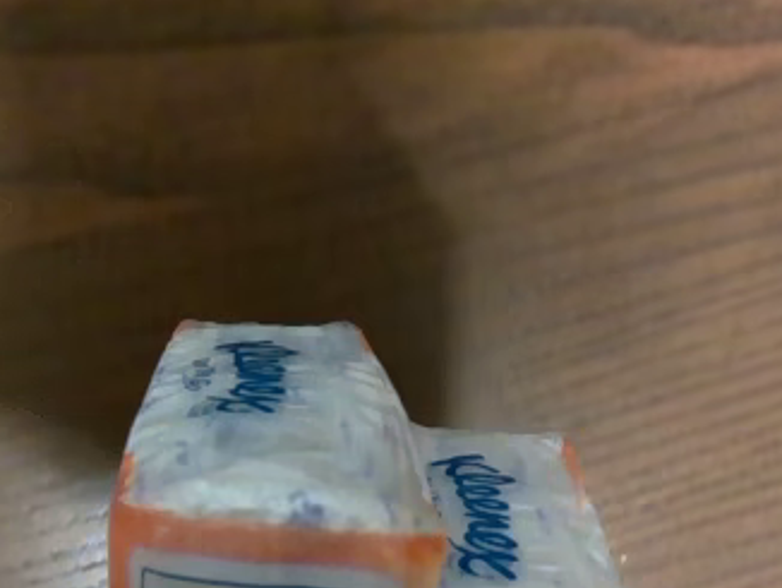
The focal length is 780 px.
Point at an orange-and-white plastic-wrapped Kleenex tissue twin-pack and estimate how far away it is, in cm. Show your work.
Position in the image: (277, 541)
Edges: (111, 576), (437, 576)
Apparent size = 437 - 111 = 326 px
Physical size ≈ 2.5 cm
Distance = focal length * physical size / apparent size = 780 * 2.5 / 326 = 6.0 cm
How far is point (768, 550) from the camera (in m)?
0.145
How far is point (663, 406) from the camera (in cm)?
13.4
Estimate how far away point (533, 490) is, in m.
0.084
